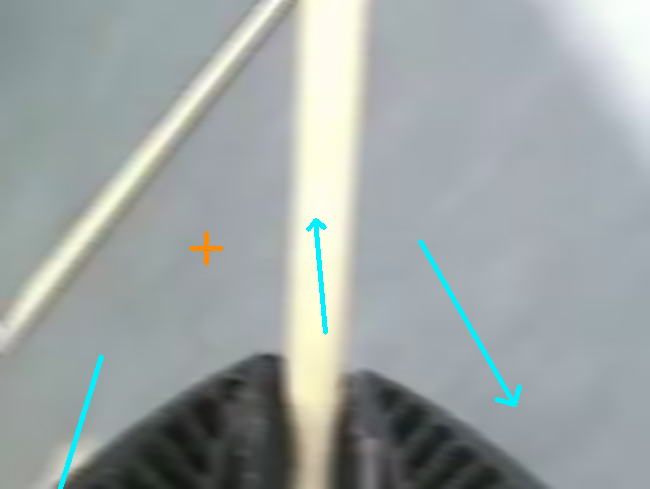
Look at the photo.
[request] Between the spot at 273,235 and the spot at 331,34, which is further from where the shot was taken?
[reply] The spot at 273,235
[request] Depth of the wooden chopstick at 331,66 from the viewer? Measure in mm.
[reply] About 124 mm
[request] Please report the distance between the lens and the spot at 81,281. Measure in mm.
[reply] About 362 mm
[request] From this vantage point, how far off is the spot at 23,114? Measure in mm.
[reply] About 364 mm
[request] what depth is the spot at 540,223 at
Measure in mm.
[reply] About 441 mm
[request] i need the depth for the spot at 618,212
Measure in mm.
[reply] About 460 mm
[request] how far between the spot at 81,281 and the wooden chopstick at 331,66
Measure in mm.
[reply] About 252 mm
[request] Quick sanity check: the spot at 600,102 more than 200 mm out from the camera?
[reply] Yes
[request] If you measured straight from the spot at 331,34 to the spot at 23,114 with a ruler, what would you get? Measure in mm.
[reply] About 260 mm
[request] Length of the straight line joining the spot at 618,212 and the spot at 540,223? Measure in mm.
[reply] About 41 mm
